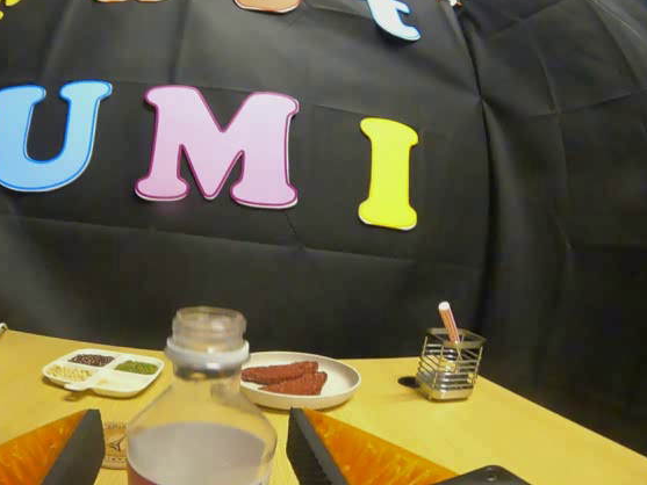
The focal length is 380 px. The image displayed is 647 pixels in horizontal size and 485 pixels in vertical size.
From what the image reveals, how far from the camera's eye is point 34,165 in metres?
0.637

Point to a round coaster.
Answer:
[115, 444]

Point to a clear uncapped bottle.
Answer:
(200, 475)

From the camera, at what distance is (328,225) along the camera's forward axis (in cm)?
82.3

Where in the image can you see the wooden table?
(531, 440)

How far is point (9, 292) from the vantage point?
602mm

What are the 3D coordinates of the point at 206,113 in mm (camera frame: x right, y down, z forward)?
(-239, -330, 762)

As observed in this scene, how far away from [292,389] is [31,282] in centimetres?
60.5

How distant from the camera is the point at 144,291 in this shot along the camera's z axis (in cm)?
69.6

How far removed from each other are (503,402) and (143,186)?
796 mm

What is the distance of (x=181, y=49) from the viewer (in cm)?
76.1

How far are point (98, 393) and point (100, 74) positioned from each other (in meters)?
0.794

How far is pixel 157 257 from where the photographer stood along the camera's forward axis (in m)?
0.710

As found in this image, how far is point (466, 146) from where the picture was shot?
96.8 centimetres

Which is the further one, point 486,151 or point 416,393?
point 486,151

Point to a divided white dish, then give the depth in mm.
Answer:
[102,373], 365 mm

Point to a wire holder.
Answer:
(451, 364)

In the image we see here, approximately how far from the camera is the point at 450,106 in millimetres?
970

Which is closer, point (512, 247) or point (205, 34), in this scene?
point (205, 34)

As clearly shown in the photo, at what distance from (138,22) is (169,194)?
0.553m

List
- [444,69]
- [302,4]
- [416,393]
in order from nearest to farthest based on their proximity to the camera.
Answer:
[416,393]
[302,4]
[444,69]

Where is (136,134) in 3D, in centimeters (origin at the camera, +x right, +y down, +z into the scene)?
(-38.3, -27.6, 71.3)
